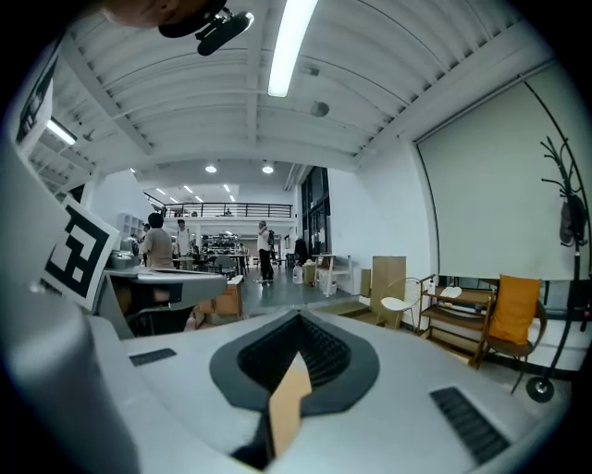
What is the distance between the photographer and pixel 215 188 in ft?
16.815

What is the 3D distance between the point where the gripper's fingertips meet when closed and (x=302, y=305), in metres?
2.178

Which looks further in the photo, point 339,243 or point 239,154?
point 339,243

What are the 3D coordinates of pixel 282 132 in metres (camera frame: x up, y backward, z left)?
(1.655, -1.846, 0.242)

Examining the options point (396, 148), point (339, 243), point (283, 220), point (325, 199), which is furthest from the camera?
point (283, 220)

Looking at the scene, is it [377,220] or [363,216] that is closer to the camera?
[377,220]

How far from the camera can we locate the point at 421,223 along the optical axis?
4.498 feet

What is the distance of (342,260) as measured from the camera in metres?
2.964

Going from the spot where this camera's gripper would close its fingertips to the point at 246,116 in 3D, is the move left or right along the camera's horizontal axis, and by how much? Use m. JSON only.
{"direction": "left", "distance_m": 0.693}

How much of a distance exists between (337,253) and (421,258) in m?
2.022

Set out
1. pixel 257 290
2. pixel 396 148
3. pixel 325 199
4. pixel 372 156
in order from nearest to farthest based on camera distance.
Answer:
pixel 396 148, pixel 372 156, pixel 257 290, pixel 325 199

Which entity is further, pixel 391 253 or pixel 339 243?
pixel 339 243

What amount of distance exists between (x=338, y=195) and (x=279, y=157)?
1.752 m

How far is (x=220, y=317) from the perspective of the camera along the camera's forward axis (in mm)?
1640

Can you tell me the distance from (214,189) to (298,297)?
5430 mm

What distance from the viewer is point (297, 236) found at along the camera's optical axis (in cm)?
590.1

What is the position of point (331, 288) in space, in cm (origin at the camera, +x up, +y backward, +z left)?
(-90.0, -244.9, -61.5)

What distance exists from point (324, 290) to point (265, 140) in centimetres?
284.5

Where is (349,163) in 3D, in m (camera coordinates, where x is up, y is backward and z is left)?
(1.470, -2.408, -0.984)

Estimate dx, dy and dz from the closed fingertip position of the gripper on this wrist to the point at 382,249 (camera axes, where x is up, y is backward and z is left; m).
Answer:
(-0.104, -1.882, -1.328)

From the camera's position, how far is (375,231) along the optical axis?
2.149 metres

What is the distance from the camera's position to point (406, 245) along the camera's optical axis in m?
1.578

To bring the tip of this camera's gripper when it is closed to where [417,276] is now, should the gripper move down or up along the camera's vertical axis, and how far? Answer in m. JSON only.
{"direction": "down", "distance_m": 0.405}

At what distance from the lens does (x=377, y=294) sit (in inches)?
75.93

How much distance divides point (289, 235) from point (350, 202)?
3.530 m

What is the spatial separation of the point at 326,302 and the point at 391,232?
1484mm

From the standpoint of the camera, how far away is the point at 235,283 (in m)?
1.481
